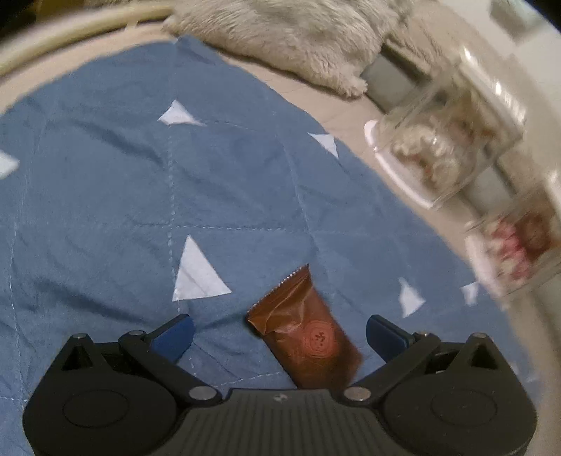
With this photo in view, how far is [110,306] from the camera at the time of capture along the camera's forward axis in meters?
0.113

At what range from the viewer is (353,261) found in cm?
20.6

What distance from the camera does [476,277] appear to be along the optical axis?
291 millimetres

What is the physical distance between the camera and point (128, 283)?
0.122 metres

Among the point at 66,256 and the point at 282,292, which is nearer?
the point at 66,256

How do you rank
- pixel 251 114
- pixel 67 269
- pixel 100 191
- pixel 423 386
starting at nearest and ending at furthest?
pixel 423 386, pixel 67 269, pixel 100 191, pixel 251 114

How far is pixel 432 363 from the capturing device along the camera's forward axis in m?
0.079

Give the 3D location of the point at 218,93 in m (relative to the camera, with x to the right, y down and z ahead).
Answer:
(-0.058, -0.155, 0.209)

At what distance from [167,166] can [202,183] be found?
0.028m

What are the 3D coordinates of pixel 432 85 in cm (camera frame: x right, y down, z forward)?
(21.6, -24.2, 26.5)

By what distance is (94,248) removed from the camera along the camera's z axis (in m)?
0.117

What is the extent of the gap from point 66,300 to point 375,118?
0.517 m

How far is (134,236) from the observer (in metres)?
0.131

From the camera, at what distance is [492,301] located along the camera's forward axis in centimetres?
28.5

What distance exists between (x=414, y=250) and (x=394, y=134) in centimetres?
19.9

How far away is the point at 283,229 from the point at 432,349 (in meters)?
0.131

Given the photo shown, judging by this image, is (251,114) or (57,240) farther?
(251,114)

